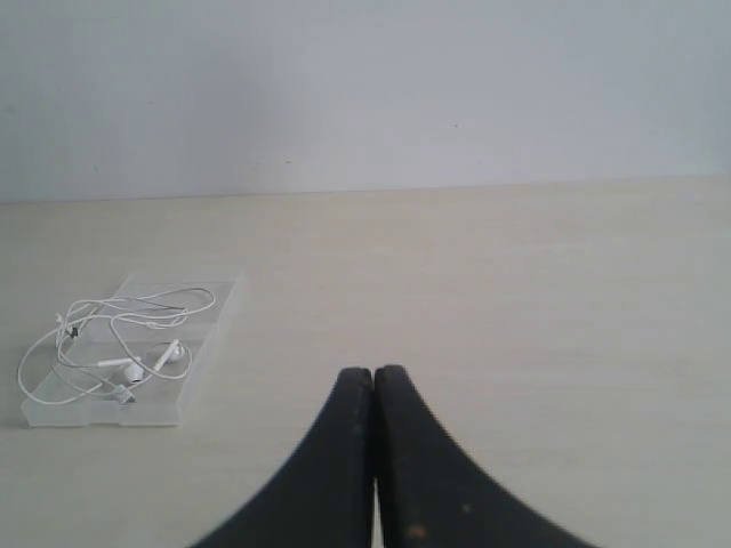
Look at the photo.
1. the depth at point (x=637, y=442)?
Around 35.1 cm
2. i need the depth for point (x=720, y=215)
Around 60.6 cm
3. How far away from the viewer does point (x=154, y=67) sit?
Around 63.6 cm
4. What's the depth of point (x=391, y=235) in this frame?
Around 60.2 cm
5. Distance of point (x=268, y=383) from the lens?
Around 41.2 cm
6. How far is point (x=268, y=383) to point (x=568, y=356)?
Around 22.3 cm
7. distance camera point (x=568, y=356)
Around 42.2 cm
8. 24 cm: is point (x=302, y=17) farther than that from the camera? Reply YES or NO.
YES
